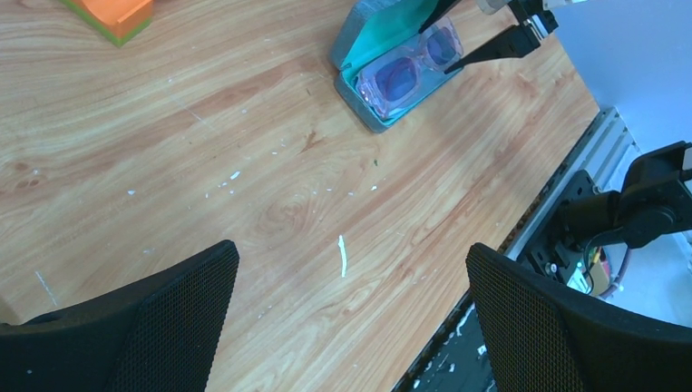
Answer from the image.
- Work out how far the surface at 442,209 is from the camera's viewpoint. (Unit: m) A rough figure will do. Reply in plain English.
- Maybe 0.39 m.
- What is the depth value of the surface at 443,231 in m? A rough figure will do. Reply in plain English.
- Around 0.39 m.
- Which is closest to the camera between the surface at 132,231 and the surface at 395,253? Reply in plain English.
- It's the surface at 132,231.
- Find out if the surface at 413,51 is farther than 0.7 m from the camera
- no
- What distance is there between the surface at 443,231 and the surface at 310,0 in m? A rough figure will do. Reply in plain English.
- The distance is about 0.26 m.
